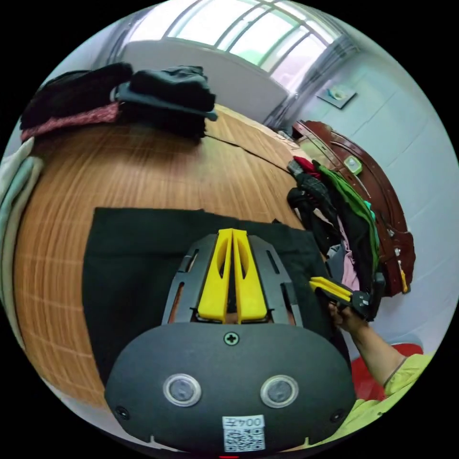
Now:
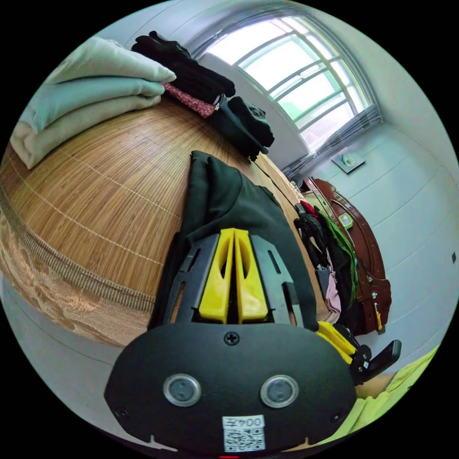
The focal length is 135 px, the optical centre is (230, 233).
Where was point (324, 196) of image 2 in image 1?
[321, 140]
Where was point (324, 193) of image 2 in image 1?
[321, 136]
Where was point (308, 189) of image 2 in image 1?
[301, 135]
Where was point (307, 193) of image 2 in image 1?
[301, 140]
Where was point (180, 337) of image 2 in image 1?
on the gripper
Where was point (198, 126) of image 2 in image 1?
[98, 147]
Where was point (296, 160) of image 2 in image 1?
[277, 106]
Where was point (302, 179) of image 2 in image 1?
[290, 125]
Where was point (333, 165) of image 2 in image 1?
[321, 101]
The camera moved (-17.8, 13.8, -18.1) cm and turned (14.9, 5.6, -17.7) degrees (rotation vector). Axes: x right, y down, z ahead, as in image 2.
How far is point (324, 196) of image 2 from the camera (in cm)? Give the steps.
Same point in image 1: (321, 140)
Lens distortion: too large to triangulate
Depth by eye ≈ 181.0 cm
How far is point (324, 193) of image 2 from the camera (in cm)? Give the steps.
Same point in image 1: (321, 136)
Lens distortion: too large to triangulate
Depth by eye ≈ 187.4 cm
